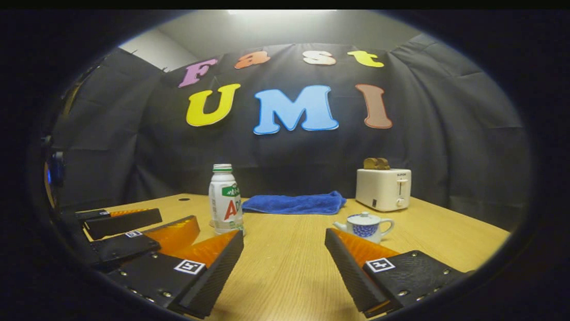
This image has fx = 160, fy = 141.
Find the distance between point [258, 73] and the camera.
0.688 m
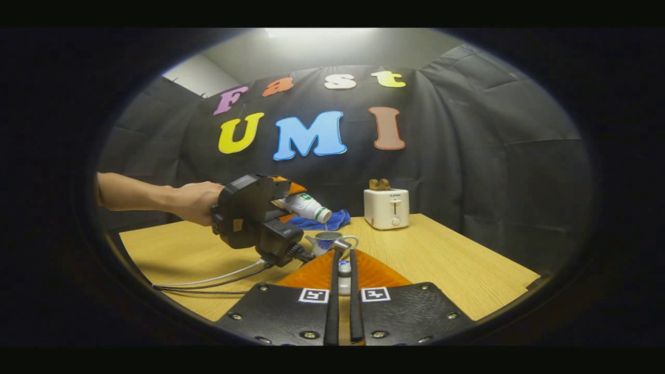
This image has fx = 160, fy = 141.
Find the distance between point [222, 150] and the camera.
0.772 m
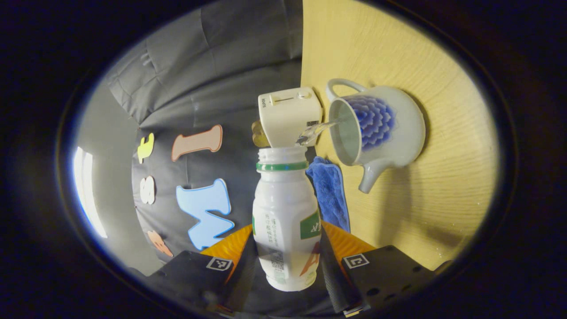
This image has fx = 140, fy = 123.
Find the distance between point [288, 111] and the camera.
0.355 m
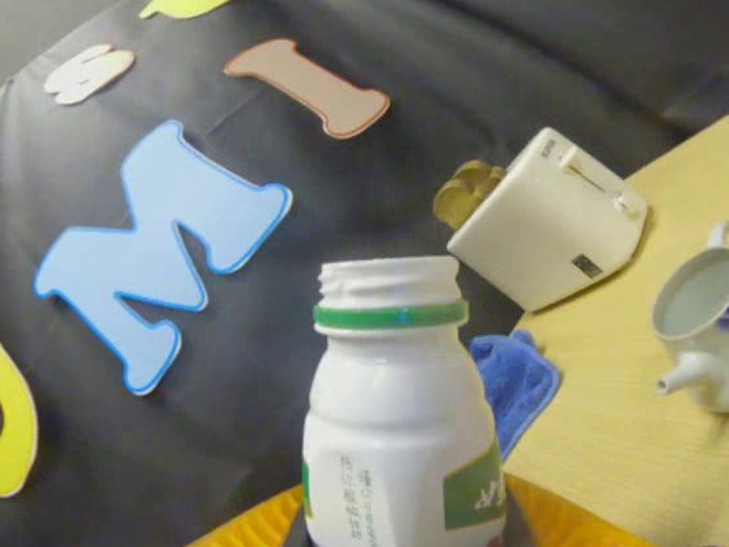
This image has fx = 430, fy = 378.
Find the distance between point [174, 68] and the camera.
0.681 m
